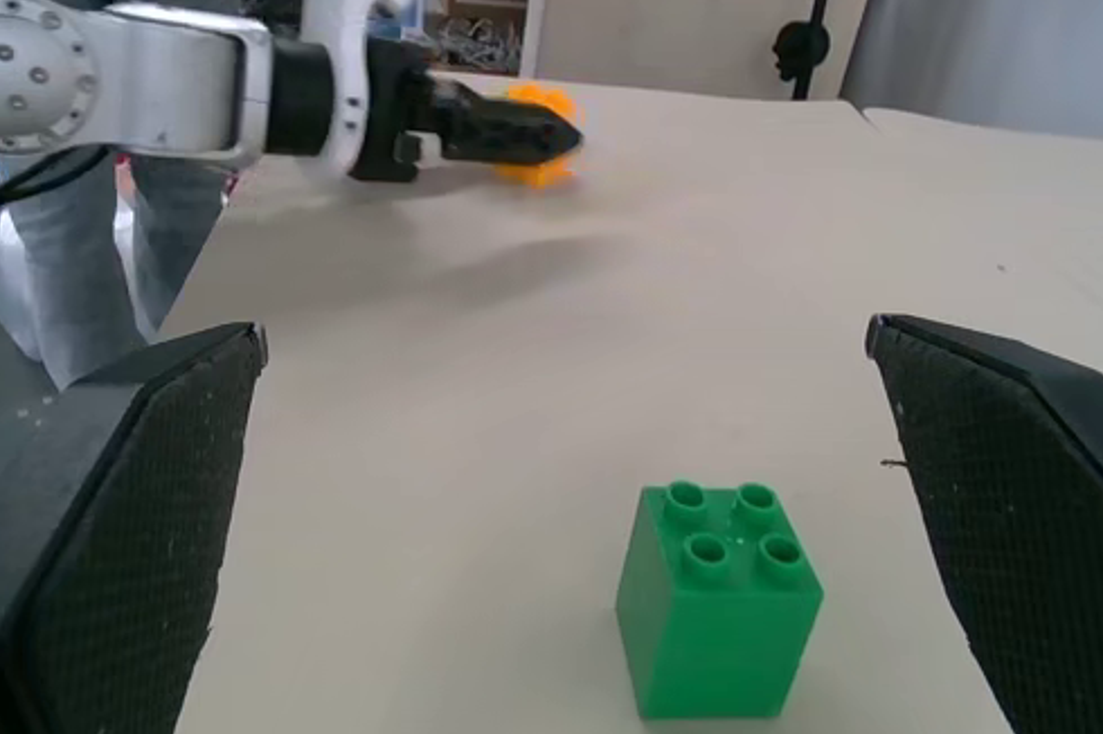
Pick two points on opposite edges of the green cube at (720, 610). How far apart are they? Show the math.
Real span ≈ 4.9 cm
Endpoints: (720, 491), (720, 717)
Span in the image = 717 - 491 = 226 px
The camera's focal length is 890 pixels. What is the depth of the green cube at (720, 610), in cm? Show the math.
Depth = focal length * real span / span in the image = 890 * 4.9 / 226 = 19.3 cm
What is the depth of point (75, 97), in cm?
31.6
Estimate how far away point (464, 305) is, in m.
0.347
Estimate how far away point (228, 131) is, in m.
0.355
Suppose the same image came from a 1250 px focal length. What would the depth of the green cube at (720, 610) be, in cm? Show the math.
Depth = focal length * real span / span in the image = 1250 * 4.9 / 226 = 27.1 cm
